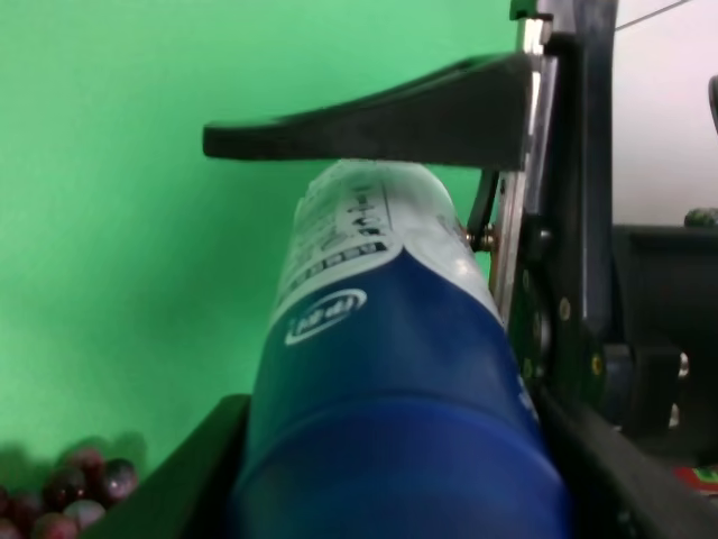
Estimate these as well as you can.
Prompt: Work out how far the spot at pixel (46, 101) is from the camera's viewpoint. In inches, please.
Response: 13.2 in.

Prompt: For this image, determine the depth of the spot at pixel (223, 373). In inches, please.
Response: 15.0 in.

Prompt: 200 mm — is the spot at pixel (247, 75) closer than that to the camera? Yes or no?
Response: No.

